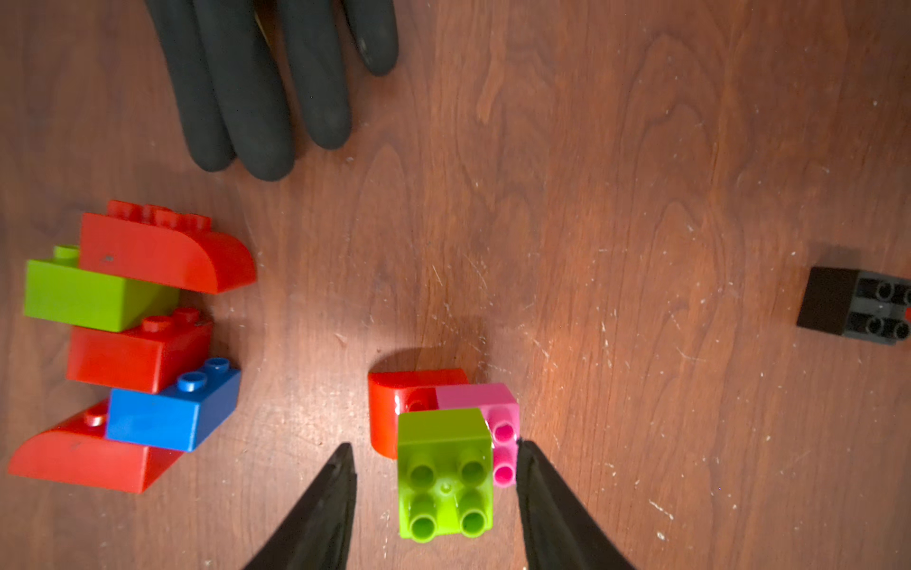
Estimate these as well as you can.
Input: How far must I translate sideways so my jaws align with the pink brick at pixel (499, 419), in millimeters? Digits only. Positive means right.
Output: 22
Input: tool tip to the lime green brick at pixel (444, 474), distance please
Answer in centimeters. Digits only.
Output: 0.4
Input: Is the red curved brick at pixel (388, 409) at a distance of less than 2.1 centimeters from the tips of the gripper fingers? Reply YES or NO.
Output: NO
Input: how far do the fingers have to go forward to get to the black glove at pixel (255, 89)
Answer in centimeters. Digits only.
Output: 7.6
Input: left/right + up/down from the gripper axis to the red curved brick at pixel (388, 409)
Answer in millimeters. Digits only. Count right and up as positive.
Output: (-23, -23)
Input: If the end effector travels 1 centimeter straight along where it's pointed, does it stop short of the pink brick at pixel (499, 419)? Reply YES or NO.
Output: YES
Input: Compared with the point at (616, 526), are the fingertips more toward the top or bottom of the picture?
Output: top
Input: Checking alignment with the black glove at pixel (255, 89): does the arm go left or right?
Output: left
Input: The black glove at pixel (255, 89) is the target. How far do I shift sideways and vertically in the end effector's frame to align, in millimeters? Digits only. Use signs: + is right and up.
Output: (-71, 94)
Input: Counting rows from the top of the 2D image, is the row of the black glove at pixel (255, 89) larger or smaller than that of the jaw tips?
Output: smaller
